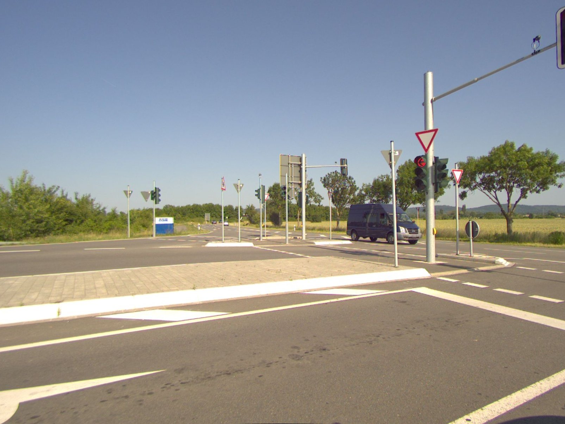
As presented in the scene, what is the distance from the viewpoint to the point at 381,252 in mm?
13798

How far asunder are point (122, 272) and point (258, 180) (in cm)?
1587

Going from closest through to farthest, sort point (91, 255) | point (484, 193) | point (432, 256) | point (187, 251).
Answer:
point (91, 255)
point (432, 256)
point (187, 251)
point (484, 193)

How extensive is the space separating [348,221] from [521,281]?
17.7 metres

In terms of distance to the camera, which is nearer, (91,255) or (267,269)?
(267,269)

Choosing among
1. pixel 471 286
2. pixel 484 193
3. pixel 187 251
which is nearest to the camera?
pixel 471 286

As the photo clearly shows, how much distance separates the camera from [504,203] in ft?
111

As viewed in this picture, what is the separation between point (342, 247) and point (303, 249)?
2369 mm

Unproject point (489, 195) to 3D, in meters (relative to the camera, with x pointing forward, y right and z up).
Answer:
(34.83, 20.85, 1.59)

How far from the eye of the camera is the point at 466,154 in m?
35.6

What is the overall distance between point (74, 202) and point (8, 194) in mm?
8314

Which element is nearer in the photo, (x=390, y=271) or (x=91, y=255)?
(x=390, y=271)

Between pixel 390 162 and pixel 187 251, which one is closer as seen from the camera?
pixel 390 162

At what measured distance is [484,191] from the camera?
34799 millimetres

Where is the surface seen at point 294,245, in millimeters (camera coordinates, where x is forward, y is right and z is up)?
(17471, 596, -1614)

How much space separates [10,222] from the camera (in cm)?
2766

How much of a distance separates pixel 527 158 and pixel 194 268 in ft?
116

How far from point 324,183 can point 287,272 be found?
177 ft

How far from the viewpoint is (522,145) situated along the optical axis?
32.3 meters

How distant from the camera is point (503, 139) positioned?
1287 inches

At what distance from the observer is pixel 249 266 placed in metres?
8.58

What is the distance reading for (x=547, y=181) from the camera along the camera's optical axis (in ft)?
112

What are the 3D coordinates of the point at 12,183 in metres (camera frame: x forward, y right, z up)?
(28.40, -21.98, 2.19)
